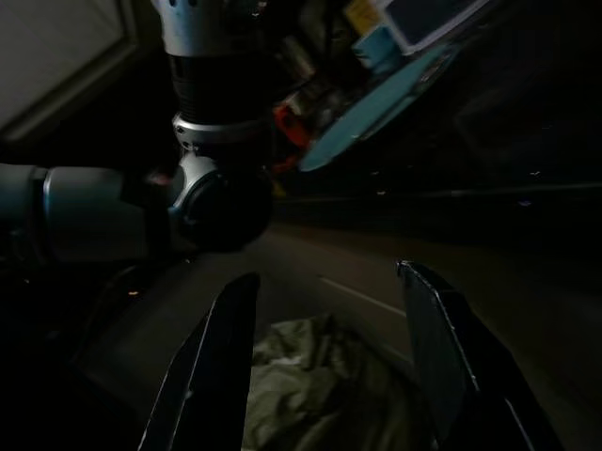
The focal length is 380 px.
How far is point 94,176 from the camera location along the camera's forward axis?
25.7cm

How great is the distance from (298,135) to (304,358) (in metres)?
0.588

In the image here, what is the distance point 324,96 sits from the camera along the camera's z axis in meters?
0.893

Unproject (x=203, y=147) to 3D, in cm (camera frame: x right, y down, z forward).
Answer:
(-6.6, -4.7, 25.7)

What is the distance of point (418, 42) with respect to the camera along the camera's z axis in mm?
644

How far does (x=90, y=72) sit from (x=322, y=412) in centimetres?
101.7

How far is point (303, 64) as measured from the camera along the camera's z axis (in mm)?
891

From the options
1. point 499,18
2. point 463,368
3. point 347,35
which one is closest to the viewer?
point 463,368

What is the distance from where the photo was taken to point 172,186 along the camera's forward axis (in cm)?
26.5

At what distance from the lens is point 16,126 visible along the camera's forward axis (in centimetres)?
91.6

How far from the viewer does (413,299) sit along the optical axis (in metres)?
0.100

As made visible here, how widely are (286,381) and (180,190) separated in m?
0.826

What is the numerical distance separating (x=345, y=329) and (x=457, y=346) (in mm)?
1076

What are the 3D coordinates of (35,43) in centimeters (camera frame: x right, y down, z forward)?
(-60.5, -39.3, 86.8)

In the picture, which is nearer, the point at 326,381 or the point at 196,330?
the point at 196,330

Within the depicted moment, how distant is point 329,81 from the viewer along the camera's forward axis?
879 mm

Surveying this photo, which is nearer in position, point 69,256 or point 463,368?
point 463,368

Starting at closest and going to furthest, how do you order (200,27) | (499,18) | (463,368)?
1. (463,368)
2. (200,27)
3. (499,18)

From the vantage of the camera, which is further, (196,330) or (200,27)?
(200,27)

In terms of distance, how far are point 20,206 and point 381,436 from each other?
3.229ft

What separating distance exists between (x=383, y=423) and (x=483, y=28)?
902mm

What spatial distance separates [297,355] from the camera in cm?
104.8

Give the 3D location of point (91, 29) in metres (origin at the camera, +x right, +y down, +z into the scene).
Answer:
(-0.492, -0.440, 0.895)
